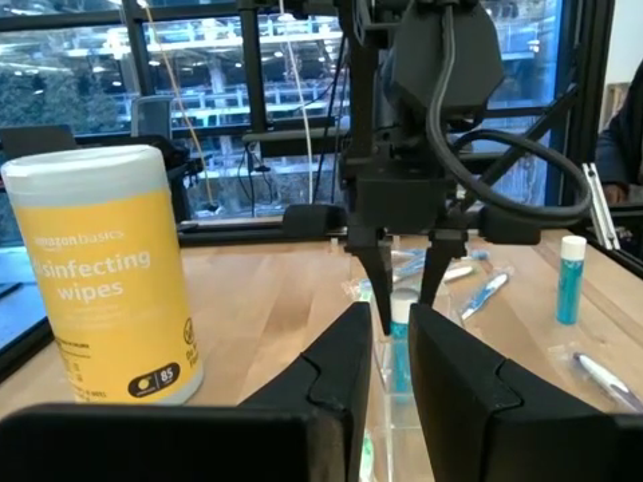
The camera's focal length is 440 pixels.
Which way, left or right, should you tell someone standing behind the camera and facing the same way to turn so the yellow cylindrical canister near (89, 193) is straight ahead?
left

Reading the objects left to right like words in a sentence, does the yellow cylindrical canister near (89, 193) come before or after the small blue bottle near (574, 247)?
before

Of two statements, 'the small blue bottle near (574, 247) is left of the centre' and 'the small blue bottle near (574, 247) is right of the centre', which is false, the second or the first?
the first

